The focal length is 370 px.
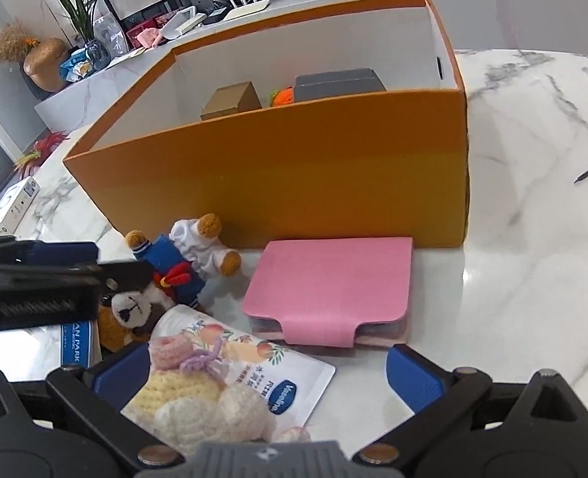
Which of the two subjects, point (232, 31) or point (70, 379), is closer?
point (70, 379)

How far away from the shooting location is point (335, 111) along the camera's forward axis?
182 millimetres

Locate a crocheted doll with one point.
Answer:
[196,400]

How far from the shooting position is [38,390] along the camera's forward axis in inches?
2.82

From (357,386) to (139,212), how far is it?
208 mm

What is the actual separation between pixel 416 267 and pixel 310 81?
18.1 cm

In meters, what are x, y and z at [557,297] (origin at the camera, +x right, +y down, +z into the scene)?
(0.164, 0.033, 0.189)

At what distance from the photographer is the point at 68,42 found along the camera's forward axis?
1.79 m

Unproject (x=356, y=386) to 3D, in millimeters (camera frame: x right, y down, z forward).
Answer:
(36, 82, 197)

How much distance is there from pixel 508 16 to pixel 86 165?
1.44m

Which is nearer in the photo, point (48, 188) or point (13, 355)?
point (13, 355)

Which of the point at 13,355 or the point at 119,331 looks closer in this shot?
the point at 119,331

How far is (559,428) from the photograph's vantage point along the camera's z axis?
54mm

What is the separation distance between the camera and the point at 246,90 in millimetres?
366

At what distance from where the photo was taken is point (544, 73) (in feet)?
1.13

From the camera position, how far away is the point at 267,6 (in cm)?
133.7

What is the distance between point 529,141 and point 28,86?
2.79 meters

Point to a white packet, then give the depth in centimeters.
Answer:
[255,361], 21.1 centimeters

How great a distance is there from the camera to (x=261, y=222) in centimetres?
25.9

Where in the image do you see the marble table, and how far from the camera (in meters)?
(551,271), 0.201 meters
